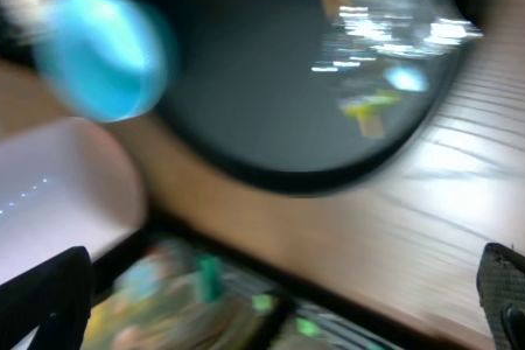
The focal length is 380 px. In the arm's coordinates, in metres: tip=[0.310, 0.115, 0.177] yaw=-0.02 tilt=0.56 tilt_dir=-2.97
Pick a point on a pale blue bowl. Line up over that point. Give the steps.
Pale blue bowl: at (104, 51)
Where the gripper would land: (441, 70)
Gap right in the picture ≈ -0.324 m
Gap up in the picture ≈ -0.041 m (measured parallel to the ground, though from here the point appears above the landing spot)
Picture right, in the arm's axes = (cos(yaw), sin(yaw)) = (cos(-0.02), sin(-0.02)) = (1.000, -0.020)
Picture up, in the arm's axes = (-sin(yaw), cos(yaw)) = (0.020, 1.000)
Move = gap right × picture right + gap up × picture up = -0.324 × (1.000, -0.020) + (-0.041) × (0.020, 1.000) = (-0.325, -0.035) m
Target = tip + move = (0.310, 0.115) + (-0.325, -0.035) = (-0.015, 0.080) m
Length of the move = √((-0.325)² + (-0.035)²) = 0.327 m
Lined up before moving (within 0.02 m)? 0.327 ≥ 0.02, so no
